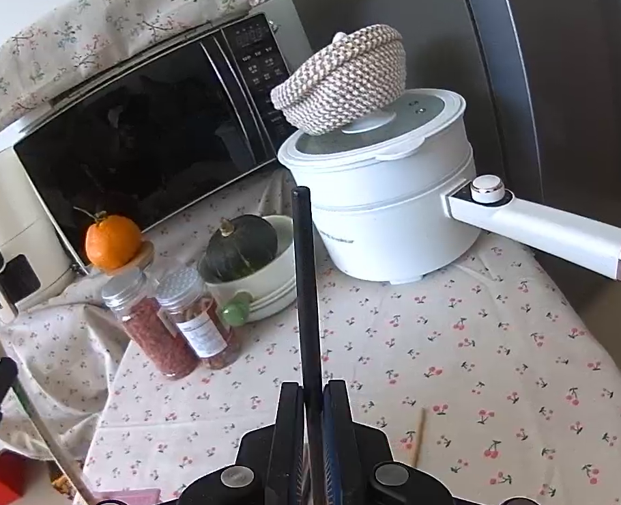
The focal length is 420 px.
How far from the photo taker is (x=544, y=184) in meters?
0.517

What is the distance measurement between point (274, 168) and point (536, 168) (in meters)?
0.450

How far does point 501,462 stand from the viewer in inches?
10.87

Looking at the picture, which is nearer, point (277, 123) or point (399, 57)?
point (399, 57)

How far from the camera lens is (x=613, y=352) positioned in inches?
23.20

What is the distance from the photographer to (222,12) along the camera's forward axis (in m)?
0.549

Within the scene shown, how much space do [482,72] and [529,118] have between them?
0.299 ft

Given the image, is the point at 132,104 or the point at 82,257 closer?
the point at 132,104

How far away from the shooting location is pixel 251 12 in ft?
2.021

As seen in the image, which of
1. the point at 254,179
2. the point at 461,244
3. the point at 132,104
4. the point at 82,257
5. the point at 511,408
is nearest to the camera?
the point at 511,408

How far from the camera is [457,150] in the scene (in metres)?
0.433

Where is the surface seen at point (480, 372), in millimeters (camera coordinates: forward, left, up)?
(358, -158, -110)

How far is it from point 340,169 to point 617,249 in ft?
0.899

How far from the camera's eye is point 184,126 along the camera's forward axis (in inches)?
24.26

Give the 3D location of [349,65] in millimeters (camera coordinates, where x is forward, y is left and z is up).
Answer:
(414, -41, 198)

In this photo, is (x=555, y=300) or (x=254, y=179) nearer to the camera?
(x=555, y=300)

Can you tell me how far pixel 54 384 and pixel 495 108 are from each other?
0.865 m

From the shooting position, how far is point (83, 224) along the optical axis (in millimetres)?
600

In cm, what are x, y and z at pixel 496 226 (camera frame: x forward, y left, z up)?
(38.4, -18.1, 2.8)

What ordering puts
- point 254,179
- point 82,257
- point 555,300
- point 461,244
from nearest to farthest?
point 555,300 → point 461,244 → point 82,257 → point 254,179

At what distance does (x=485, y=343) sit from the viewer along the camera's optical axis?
38.4 cm

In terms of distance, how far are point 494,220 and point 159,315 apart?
15.00 inches

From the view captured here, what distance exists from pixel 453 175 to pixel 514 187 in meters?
0.202
